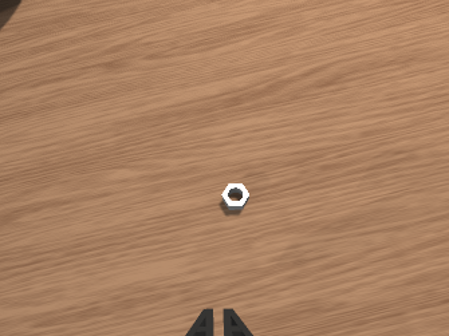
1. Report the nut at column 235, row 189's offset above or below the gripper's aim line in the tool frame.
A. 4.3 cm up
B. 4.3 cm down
A.
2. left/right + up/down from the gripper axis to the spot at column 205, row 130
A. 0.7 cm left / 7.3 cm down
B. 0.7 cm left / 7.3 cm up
B.
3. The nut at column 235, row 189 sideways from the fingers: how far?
1.0 cm right.
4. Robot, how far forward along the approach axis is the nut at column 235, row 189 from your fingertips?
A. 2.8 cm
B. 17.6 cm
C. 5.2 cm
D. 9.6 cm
C.
